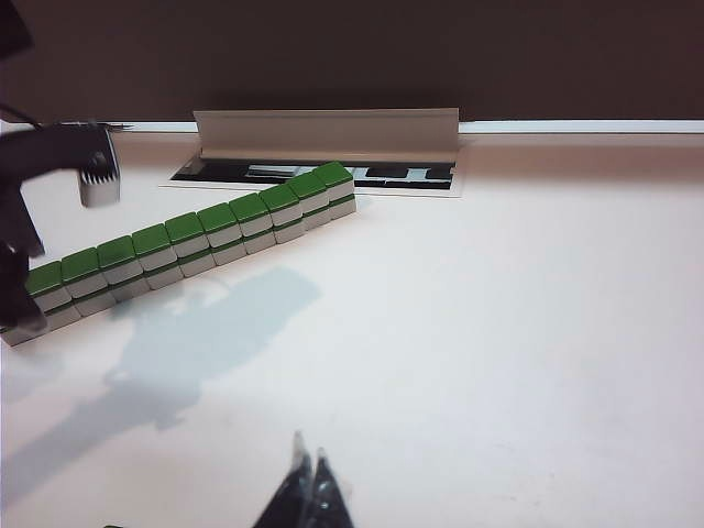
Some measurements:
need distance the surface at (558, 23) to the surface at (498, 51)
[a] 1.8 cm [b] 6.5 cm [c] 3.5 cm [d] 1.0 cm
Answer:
b
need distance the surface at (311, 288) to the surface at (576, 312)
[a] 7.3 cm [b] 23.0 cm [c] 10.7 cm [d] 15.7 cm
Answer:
b
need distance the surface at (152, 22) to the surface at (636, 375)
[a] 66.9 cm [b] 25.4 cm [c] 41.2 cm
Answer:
a
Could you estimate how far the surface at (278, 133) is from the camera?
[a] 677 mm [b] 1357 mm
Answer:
a
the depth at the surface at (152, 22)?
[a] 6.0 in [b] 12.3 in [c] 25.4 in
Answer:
c
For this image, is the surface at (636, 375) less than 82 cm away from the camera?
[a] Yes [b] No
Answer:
a
